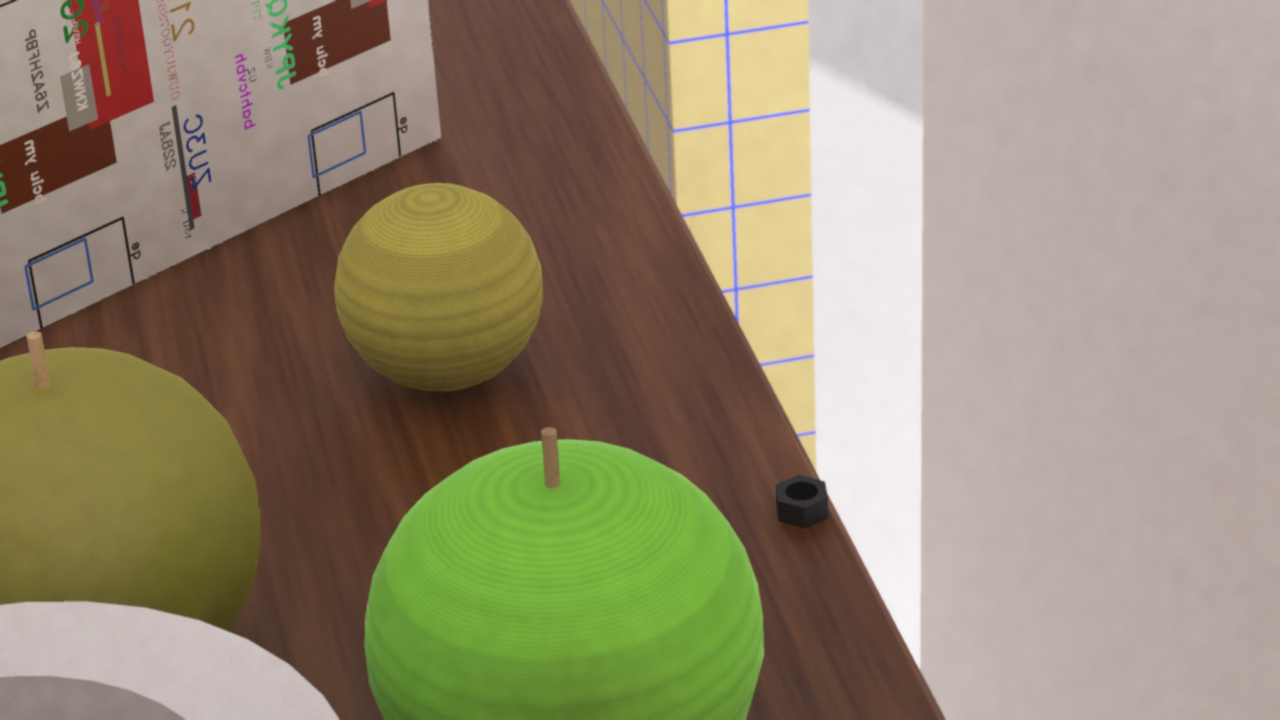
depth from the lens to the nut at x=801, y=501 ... 55.6 centimetres
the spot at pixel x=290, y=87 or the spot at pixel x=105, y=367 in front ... the spot at pixel x=105, y=367
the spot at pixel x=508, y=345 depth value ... 58.8 centimetres
